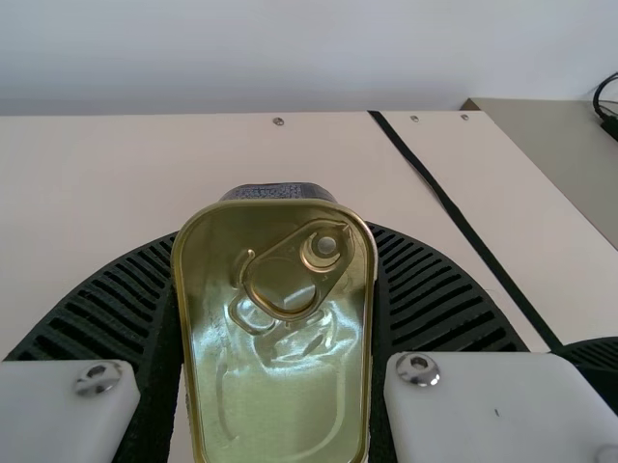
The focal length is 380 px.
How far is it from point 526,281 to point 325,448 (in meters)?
0.471

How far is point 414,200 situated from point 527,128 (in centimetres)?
52.9

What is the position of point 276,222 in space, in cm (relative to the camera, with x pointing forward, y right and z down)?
(9.9, -0.9, -0.1)

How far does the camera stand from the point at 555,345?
1.421 ft

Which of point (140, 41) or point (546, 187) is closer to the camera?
point (140, 41)

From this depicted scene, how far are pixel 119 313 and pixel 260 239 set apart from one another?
0.125ft

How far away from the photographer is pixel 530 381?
64 millimetres

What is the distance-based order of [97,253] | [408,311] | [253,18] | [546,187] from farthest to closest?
[546,187] → [253,18] → [97,253] → [408,311]

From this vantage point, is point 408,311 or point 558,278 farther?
point 558,278

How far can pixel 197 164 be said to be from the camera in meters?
0.392

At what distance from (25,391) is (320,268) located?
0.217ft

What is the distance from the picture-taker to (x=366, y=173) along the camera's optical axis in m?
0.494

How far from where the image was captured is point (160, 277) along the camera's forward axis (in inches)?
4.04

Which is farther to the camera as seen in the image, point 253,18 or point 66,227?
point 253,18

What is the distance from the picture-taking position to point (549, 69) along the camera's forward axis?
2.881 ft

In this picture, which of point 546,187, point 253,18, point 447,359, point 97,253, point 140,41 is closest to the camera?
point 447,359

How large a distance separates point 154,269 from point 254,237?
3.0 centimetres

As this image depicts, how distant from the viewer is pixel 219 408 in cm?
10.6

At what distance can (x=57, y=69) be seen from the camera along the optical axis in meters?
0.370

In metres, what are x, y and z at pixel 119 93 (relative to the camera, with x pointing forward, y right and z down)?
(0.419, -0.213, -0.149)

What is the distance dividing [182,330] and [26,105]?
1.332ft

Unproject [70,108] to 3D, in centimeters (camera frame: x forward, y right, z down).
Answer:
(40.4, -25.9, -12.7)

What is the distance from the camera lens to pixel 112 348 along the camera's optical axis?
0.079m
